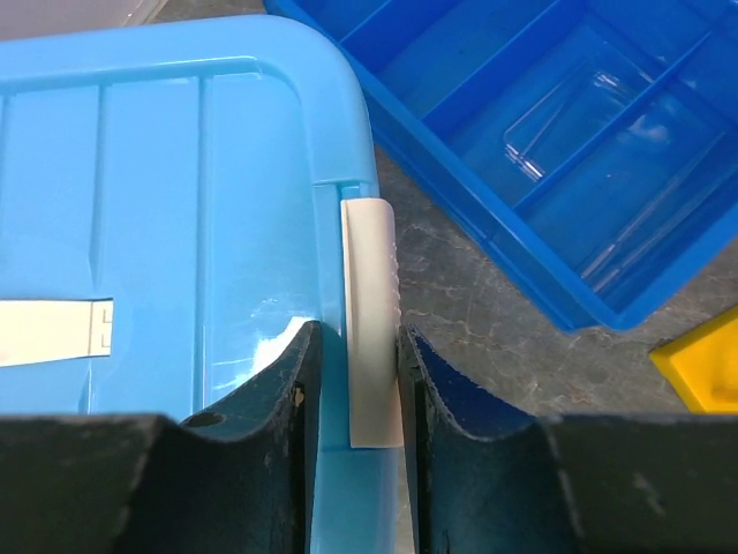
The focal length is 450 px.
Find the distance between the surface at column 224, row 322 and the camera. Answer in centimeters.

16.1 centimeters

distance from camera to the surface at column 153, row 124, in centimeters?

17.5 centimeters

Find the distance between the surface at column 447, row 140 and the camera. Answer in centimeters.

34.4 centimeters

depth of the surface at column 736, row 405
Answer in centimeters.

28.1 centimeters

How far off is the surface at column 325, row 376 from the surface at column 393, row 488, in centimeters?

4.2 centimeters

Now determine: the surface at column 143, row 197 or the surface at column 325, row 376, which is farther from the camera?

the surface at column 143, row 197

